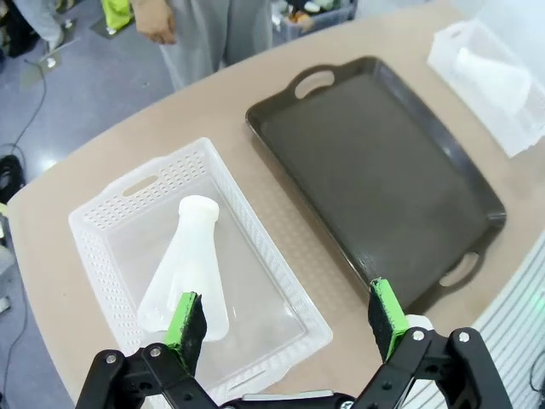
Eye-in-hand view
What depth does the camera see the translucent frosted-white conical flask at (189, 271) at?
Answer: Somewhere near 32.4cm.
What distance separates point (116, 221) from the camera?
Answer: Approximately 39.9cm.
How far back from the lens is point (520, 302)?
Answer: Maybe 39.4cm.
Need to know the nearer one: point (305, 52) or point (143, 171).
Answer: point (143, 171)
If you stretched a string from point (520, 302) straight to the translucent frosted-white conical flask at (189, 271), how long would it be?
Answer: Roughly 53.7cm.
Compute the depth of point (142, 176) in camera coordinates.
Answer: Roughly 36.3cm from the viewpoint.
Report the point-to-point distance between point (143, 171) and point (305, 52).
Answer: Just about 37.3cm.
